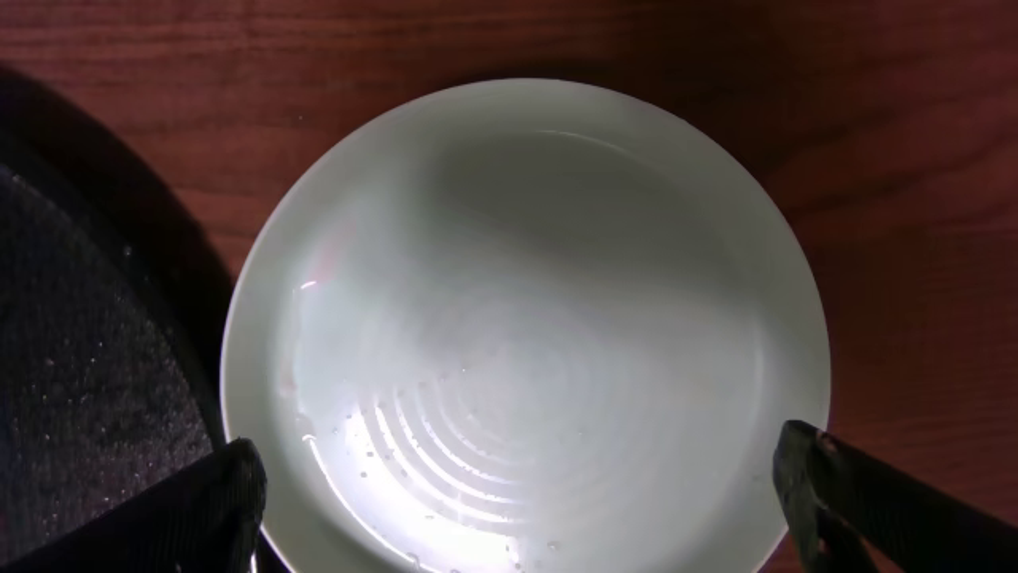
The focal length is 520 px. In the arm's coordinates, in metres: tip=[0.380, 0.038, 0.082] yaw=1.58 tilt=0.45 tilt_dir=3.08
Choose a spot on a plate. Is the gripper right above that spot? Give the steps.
Plate: pixel (525, 344)
Where the gripper would land: (496, 386)
Offset right in the image ≈ 0.010 m
Offset up in the image ≈ 0.016 m
Image right, in the arm's axes = (cos(yaw), sin(yaw)) = (cos(1.58), sin(1.58)) = (-0.009, 1.000)
Image up, in the arm's axes = (-sin(yaw), cos(yaw)) = (-1.000, -0.009)
Move = offset right * image right + offset up * image up = 0.010 * (-0.009, 1.000) + 0.016 * (-1.000, -0.009) = (-0.016, 0.010) m
Goal = tip + move = (0.380, 0.038) + (-0.016, 0.010) = (0.364, 0.048) m
Distance to move = sqrt((-0.016)^2 + 0.010^2) = 0.019 m
Lined up (within 0.02 m)? 0.019 < 0.02, so yes
